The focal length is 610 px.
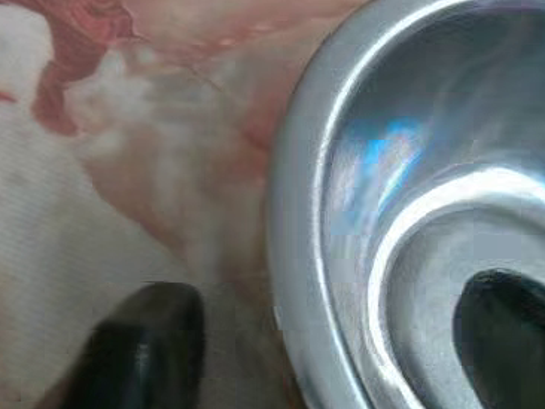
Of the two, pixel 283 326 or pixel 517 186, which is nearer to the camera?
pixel 283 326

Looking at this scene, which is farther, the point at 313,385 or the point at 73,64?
the point at 73,64

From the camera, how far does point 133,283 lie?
0.381 feet

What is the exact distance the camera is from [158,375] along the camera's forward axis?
7.5 centimetres

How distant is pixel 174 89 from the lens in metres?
0.14

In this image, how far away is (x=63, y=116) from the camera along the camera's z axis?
132mm

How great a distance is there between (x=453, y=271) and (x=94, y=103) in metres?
0.09

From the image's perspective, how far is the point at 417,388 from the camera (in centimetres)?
12.6

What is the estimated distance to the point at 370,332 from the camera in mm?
129

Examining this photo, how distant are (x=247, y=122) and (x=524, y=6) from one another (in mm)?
63

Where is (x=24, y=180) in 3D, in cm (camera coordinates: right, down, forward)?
(-4.8, -0.4, 12.1)

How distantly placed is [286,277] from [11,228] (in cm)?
6.4

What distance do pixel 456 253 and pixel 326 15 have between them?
0.08 meters

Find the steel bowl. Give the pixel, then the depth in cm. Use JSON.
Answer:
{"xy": [462, 237], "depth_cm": 14.0}

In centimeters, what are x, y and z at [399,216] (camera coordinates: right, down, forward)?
(2.9, 0.3, 13.9)

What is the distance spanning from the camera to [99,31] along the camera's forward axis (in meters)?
0.15

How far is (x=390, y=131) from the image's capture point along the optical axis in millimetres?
131

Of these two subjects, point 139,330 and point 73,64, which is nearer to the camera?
point 139,330
